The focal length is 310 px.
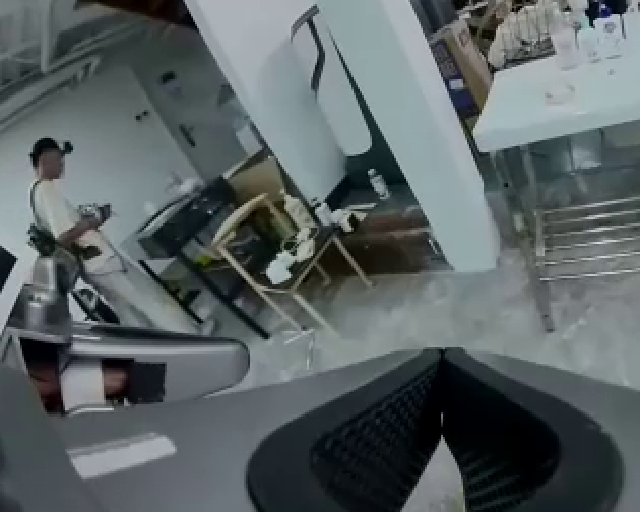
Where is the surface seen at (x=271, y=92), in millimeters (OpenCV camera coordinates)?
(-313, -870, 1621)

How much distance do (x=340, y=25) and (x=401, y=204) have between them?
0.92m

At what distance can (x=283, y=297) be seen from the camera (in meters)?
2.09

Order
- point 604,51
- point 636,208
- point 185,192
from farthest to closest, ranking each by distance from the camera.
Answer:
point 185,192, point 636,208, point 604,51

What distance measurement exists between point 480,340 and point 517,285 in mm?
288

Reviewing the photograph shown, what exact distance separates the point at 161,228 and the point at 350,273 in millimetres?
1041

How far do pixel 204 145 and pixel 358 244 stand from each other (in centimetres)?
340.9

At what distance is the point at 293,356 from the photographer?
170.6 centimetres

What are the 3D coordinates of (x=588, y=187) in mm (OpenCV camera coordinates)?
(1039, -247, 883)

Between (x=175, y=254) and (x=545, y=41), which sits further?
(x=175, y=254)

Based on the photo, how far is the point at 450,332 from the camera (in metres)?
1.19

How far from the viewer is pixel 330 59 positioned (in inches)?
55.64

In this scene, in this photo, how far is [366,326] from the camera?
5.007 feet

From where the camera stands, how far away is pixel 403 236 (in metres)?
1.40

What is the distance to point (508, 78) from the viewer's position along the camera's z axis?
0.70 meters

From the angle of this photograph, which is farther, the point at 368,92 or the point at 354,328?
the point at 354,328

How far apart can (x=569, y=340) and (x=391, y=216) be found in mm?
996

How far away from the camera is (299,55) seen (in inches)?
61.26

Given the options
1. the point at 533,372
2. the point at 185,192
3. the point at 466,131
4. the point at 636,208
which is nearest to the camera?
the point at 533,372

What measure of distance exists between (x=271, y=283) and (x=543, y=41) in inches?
61.56

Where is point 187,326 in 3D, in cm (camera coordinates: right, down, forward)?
(-110.8, 58.3, 271.5)

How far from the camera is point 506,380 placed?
76 millimetres

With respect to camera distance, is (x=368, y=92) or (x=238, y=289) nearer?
(x=368, y=92)
